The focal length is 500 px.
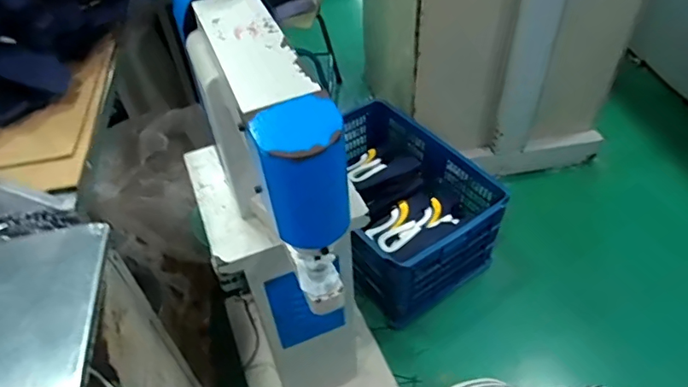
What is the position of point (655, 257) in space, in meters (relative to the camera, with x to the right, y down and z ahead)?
(1.148, 0.238, 1.861)

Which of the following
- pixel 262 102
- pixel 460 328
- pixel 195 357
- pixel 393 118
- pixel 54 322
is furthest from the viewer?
pixel 393 118

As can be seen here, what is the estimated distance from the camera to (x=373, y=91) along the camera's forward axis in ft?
6.44

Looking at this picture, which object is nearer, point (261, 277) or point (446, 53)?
point (261, 277)

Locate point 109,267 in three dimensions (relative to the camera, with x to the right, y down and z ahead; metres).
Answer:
(-0.331, 0.105, 0.697)

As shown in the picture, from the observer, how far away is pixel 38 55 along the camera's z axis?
2.633 ft

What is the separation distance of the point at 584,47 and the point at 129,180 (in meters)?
1.44

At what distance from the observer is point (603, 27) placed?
1.50 meters

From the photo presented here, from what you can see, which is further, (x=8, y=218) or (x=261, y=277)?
(x=261, y=277)

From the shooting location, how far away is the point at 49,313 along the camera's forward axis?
602 millimetres

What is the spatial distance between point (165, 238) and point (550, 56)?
1.27 metres

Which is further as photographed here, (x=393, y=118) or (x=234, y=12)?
(x=393, y=118)

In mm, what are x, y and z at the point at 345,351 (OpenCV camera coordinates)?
(3, 389, 1222)

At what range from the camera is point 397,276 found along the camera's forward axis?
123.7cm

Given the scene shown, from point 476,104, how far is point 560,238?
697 millimetres

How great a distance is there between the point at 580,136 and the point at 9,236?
5.639 ft

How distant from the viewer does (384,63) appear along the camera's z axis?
177.1cm

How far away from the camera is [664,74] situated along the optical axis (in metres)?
2.12

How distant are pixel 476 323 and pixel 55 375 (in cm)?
115.0

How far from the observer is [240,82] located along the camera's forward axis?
1.870 ft

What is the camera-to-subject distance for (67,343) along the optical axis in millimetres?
574

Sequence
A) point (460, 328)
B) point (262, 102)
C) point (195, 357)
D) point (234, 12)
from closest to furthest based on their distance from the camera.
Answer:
point (262, 102), point (234, 12), point (195, 357), point (460, 328)

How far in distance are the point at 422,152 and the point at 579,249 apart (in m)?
0.84
